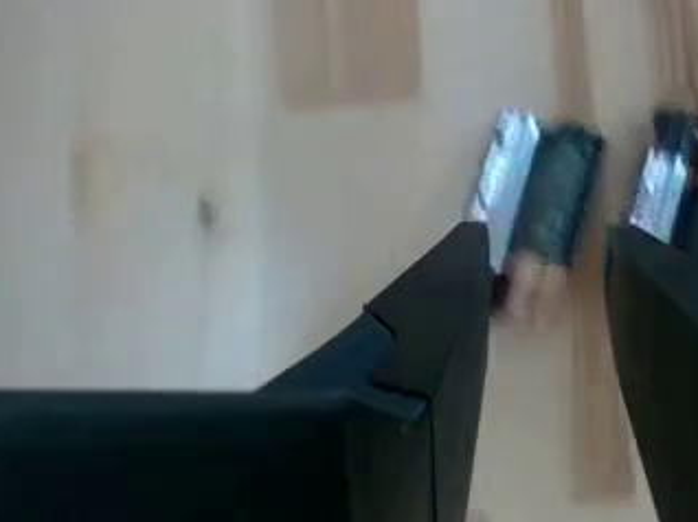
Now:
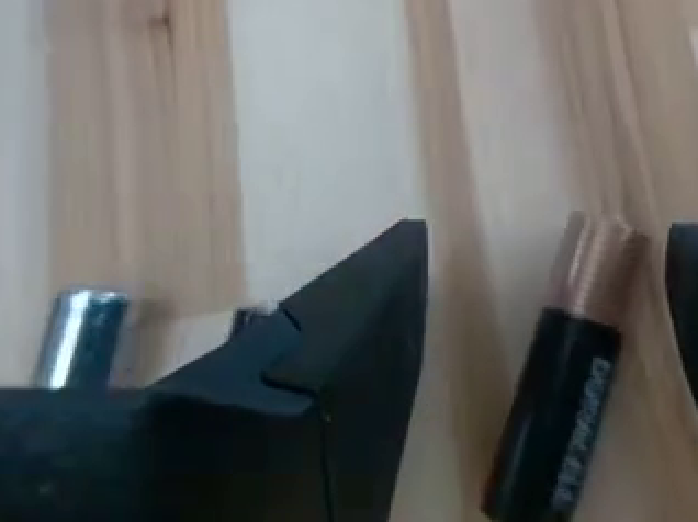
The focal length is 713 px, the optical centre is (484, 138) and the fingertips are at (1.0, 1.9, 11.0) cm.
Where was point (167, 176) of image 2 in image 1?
[365, 10]
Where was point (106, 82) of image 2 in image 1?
out of view
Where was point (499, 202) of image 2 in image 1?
[604, 59]
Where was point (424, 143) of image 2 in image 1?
[554, 16]
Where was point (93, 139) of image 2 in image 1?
out of view
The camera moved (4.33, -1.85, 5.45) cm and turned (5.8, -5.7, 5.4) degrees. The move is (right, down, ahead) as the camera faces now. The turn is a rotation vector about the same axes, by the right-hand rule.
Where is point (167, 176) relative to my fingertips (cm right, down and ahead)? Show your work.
Match in image 1: (365, 10)
Lens distortion: small
With the camera's turn undone = (365, 10) rotated by (-5.8, 5.7, -5.4) degrees = (430, 93)
Parallax in x = 430 - 167 = 263 px
Pixels from centre = 430 - 484 = -54 px
Depth = (focal length * move right - pixels from centre * move ahead) / parallax = (713 * 4.33 - (-54) * 5.45) / 263 = (3087.29 - (-294.3)) / 263 = 3381.59 / 263 = 12.9 cm
Right of the camera = (x - centre x) * depth / focal length = (167 - 484) * 12.9 / 713 = -5.7 cm
Down from the camera = (y - centre y) * depth / focal length = (176 - 138) * 12.9 / 713 = 0.7 cm
Offset = (right, down, depth) - fingertips = (-5.7, 0.7, 12.9) - (1.0, 1.9, 11.0) = (-6.7, -1.2, 1.9) cm
Between the fingers? no
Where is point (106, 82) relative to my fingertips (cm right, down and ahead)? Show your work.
Match in image 1: out of view, so can't triangulate
Estimated depth: about 13.3 cm
Right of the camera = (x - centre x) * depth / focal length = (106 - 484) * 13.3 / 713 = -7.1 cm
Down from the camera = (y - centre y) * depth / focal length = (82 - 138) * 13.3 / 713 = -1.0 cm
Offset = (right, down, depth) - fingertips = (-7.1, -1.0, 13.3) - (1.0, 1.9, 11.0) = (-8.1, -2.9, 2.3) cm
Between the fingers? no
